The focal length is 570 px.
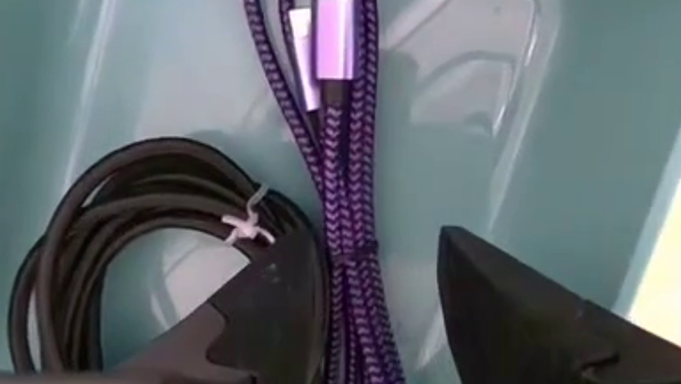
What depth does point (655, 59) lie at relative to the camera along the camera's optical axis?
5.56 inches

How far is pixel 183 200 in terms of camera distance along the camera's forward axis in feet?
0.464

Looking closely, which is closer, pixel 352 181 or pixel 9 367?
pixel 352 181

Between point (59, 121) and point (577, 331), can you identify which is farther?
point (59, 121)

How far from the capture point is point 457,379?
0.158 metres

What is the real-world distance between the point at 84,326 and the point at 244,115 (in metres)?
0.070

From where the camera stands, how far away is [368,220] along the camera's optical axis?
0.139m

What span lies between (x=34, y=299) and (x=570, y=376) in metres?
0.144

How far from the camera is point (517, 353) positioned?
0.245 feet

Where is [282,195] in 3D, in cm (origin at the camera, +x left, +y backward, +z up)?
(1.5, -14.6, -0.1)

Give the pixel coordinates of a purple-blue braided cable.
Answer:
(338,158)

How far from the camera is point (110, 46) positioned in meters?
0.148

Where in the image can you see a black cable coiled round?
(117, 255)

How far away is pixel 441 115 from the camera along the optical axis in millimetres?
146

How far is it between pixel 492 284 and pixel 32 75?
12.7cm

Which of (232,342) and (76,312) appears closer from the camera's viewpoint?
(232,342)

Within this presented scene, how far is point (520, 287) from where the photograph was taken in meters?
0.080

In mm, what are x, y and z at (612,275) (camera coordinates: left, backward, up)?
(-71, -151, -21)

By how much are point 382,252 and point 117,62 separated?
0.284ft
